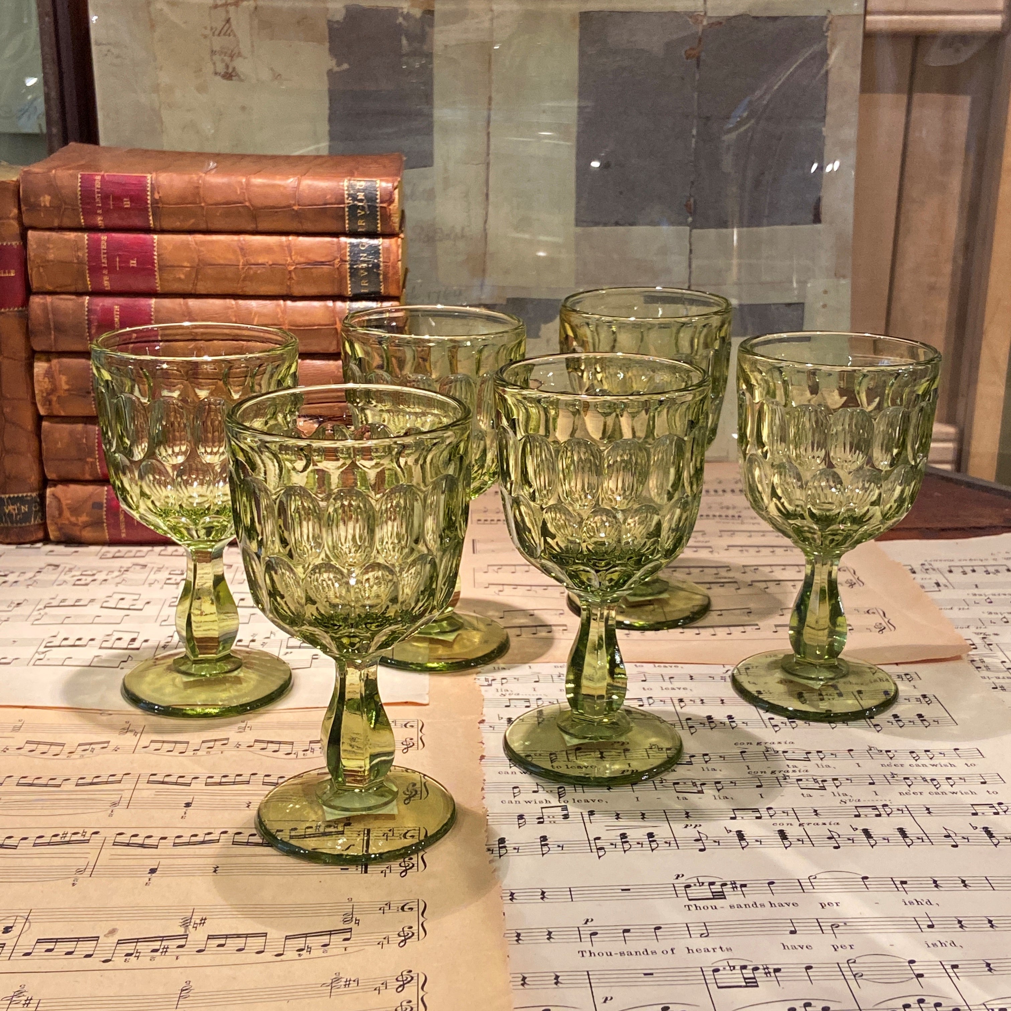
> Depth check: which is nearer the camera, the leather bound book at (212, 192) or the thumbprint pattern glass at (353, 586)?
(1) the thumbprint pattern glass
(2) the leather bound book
1
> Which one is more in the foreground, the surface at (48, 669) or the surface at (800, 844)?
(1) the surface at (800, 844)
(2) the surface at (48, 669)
1
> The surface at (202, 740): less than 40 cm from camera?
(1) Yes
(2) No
2
